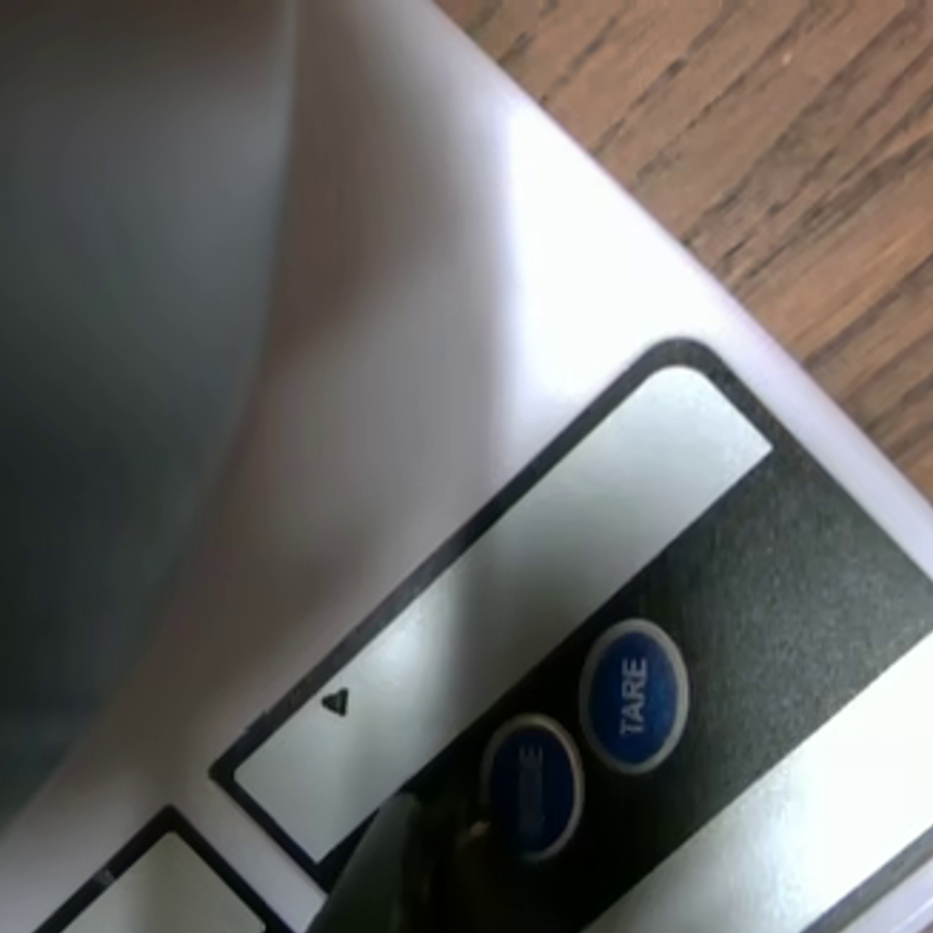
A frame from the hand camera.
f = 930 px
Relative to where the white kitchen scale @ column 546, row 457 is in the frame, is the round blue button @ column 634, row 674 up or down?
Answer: Down.
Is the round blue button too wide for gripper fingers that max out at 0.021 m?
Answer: No.
